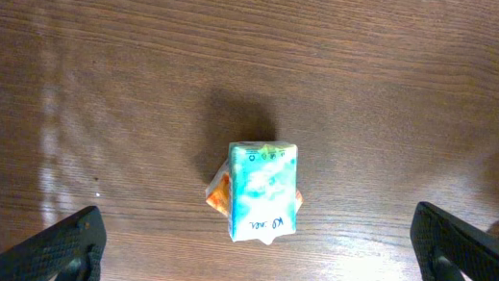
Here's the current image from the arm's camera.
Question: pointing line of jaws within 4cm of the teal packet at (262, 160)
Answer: No

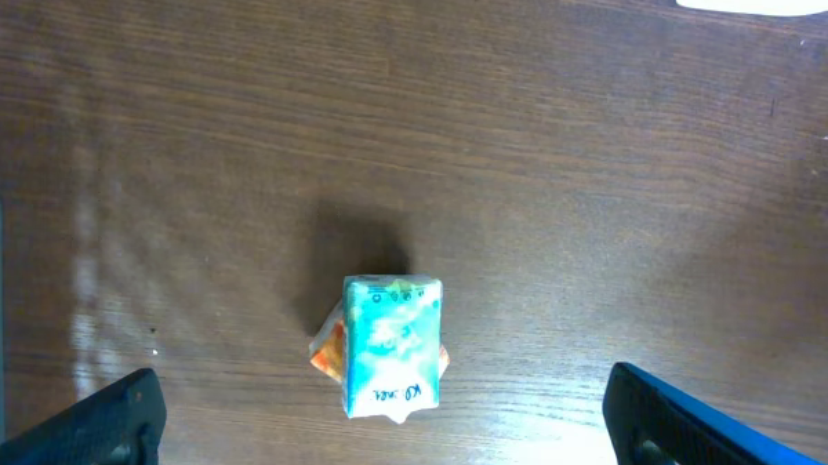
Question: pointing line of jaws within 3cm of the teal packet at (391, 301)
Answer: No

